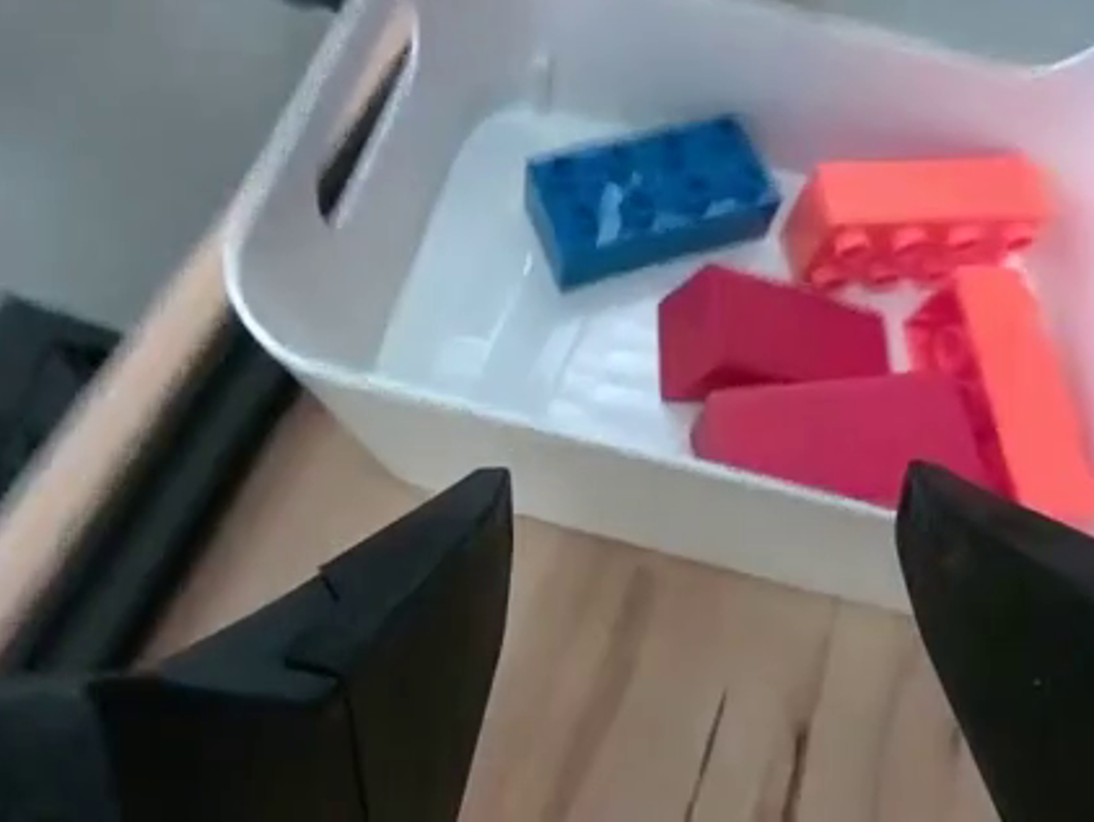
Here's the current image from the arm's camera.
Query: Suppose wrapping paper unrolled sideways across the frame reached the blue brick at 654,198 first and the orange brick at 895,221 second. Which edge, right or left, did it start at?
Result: left
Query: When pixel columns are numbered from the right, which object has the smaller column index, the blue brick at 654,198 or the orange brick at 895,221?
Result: the orange brick
